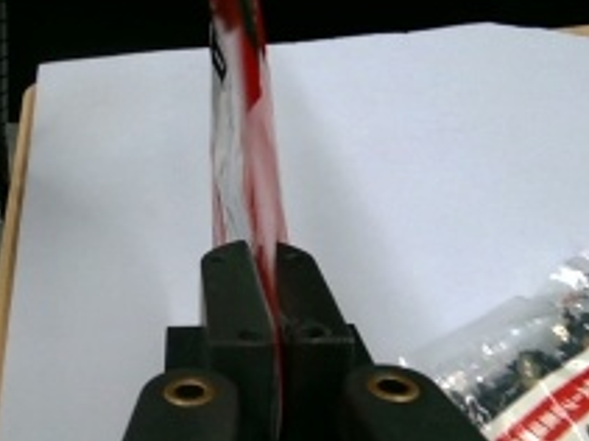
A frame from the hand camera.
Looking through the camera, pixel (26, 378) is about 26.5 cm away.
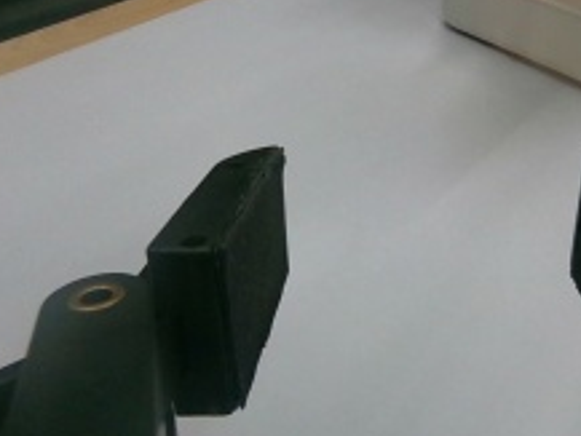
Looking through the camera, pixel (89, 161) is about 32.4 cm away.
